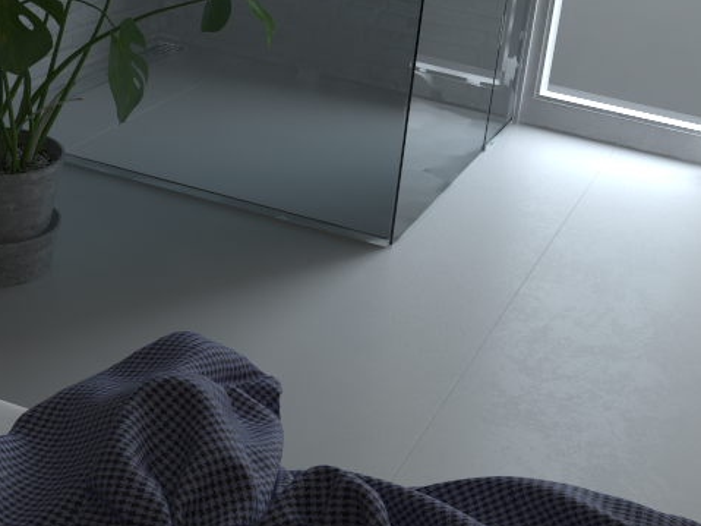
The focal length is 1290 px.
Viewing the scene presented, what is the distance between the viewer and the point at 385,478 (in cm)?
242

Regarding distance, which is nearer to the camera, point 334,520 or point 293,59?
point 334,520

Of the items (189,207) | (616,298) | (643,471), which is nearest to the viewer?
(643,471)

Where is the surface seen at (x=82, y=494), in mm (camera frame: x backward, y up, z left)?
(-1339, -233, 270)

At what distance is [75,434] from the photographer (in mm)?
1450

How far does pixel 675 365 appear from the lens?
292 cm

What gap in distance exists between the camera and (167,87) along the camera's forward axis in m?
3.41

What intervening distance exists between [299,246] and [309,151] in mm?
249

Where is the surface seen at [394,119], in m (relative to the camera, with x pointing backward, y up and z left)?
(-3.20, 0.36, -0.11)

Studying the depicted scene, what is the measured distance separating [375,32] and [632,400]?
1077mm

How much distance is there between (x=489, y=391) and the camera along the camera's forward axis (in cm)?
274

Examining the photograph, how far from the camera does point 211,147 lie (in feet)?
11.2

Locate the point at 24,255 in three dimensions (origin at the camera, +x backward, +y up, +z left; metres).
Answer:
(-2.91, 0.02, 0.72)

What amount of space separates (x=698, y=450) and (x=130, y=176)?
1723 millimetres

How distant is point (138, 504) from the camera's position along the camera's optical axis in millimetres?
1257

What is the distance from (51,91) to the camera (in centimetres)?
356

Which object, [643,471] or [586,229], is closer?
[643,471]

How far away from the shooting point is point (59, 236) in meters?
3.19

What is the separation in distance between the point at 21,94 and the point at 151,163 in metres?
0.43

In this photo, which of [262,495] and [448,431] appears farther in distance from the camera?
[448,431]

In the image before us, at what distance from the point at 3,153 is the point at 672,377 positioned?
5.15 feet

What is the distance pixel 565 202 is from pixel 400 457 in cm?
147

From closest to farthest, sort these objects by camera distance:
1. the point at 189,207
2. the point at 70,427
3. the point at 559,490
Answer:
1. the point at 559,490
2. the point at 70,427
3. the point at 189,207
